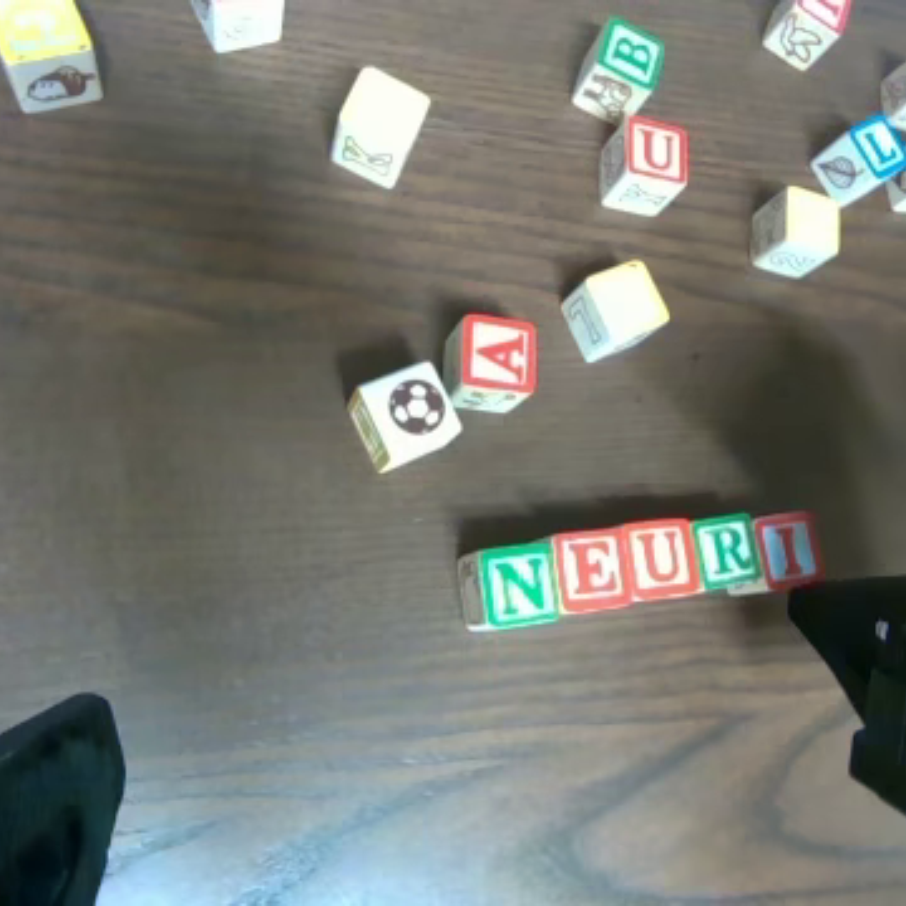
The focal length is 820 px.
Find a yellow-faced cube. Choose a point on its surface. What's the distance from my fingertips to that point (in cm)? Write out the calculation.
Where the fingertips would meet: pixel (501, 744), depth ≈ 9.5 cm
Yellow-faced cube: pixel (796, 217), depth ≈ 38.6 cm
Ahead = object depth − fingertip depth = 38.6 − 9.5 = 29.1 cm
Right of the fingertips ≈ 13.7 cm
Down from the fingertips ≈ -14.6 cm
Distance = √(ahead² + right² + down²) = √(29.1² + 13.7² + (-14.6)²) = 35.3 cm
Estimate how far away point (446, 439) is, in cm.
30.5
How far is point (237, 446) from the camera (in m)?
0.31
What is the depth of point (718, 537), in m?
0.33
